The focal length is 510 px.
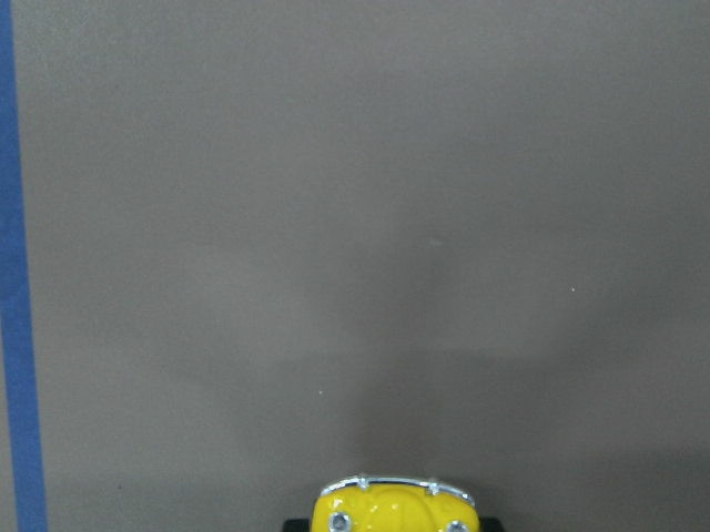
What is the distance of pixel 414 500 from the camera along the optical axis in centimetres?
14.4

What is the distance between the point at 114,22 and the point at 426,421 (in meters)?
0.164

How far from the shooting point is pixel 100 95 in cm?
16.2

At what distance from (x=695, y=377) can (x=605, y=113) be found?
95mm

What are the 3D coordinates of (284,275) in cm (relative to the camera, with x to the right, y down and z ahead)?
(-2.3, 0.2, 16.9)

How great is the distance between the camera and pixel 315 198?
167mm

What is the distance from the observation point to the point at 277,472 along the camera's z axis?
0.175 m

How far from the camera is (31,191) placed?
16.4cm

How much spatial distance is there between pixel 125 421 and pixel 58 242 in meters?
0.063

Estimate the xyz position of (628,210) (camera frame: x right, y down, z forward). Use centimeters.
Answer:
(9.1, -1.9, 17.1)

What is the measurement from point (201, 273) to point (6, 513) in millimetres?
107

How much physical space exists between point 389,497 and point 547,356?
2.82 inches

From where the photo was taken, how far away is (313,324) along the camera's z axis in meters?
0.171

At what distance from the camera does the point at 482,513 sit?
7.03 inches

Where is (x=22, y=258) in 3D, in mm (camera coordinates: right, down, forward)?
(-108, -3, 167)

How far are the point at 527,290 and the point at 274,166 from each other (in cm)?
9.3

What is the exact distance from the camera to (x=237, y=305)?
6.68 inches

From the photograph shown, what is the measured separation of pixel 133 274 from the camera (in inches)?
6.60
